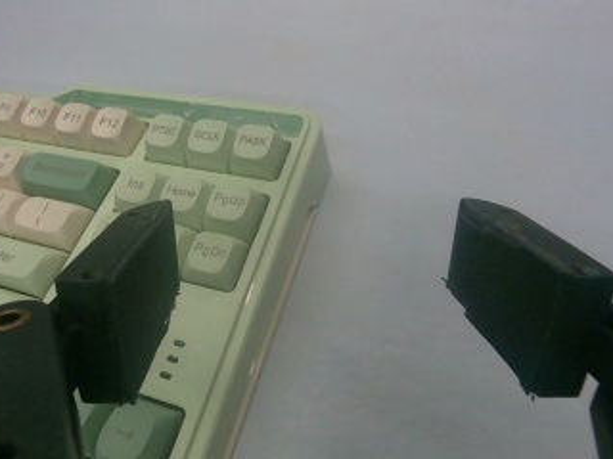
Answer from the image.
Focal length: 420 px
Of point (431,148) and point (422,272), the camera is farther from point (431,148).
The camera's distance to point (414,21) comes out to 260 mm.
The actual distance between point (422,272) and point (230,356) is close to 81 mm.
The camera sees point (39,220) at a depth of 147 mm.
